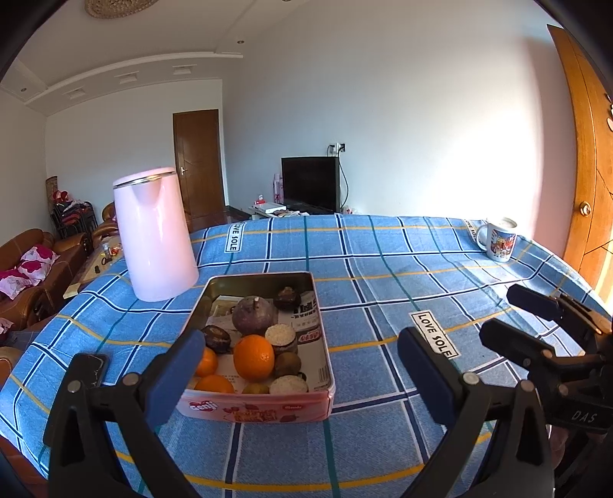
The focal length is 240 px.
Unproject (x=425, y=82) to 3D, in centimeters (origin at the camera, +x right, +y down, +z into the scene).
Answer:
(77.0, -109.7, 95.5)

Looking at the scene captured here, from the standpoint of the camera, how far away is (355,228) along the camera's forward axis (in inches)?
20.28

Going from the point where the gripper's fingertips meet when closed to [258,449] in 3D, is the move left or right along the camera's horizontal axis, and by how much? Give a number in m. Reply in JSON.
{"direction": "left", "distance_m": 0.034}

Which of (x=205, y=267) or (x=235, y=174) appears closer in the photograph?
(x=205, y=267)

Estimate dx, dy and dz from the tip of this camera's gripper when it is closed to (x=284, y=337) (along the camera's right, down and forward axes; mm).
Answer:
(-16, 44, 104)

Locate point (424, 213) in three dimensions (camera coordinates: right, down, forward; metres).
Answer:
(0.801, -0.314, 1.327)

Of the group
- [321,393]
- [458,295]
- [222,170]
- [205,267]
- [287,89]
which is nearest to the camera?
[321,393]

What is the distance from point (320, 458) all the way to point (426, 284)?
333mm

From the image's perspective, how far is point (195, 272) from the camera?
40.9 centimetres

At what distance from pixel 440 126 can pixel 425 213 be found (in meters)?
0.575

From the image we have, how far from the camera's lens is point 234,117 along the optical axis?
324.9cm

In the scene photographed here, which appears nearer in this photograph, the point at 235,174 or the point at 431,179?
the point at 431,179

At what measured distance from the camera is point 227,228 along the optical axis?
0.515m

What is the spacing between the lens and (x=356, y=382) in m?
0.208

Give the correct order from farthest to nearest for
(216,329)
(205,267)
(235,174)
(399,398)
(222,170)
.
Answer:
(222,170) → (235,174) → (205,267) → (216,329) → (399,398)

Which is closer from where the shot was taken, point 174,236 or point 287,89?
point 174,236

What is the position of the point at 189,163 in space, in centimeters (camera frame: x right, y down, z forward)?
(-203.4, -181.6, 368.9)

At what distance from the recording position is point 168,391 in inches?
2.59

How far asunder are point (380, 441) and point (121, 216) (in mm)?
441

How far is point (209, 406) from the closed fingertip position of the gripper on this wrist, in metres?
0.116

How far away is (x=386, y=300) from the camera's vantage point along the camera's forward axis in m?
0.332

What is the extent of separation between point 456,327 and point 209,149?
4609 mm

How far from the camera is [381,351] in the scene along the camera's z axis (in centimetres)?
24.3

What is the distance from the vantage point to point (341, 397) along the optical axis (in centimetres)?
19.5

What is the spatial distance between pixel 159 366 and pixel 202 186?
14.965 feet

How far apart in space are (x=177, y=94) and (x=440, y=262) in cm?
466.2

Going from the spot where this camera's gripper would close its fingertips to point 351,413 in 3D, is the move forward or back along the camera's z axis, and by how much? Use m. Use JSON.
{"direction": "forward", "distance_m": 0.046}
